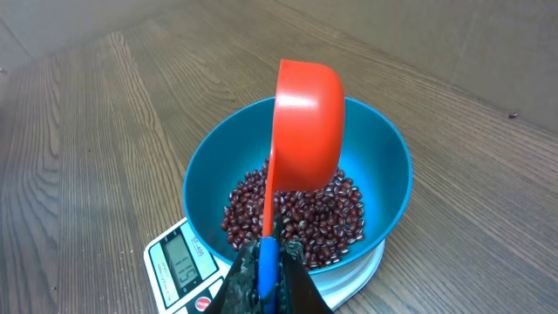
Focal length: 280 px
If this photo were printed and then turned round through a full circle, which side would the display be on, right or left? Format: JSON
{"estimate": "left"}
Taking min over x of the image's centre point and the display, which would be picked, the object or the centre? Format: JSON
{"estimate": "the object"}
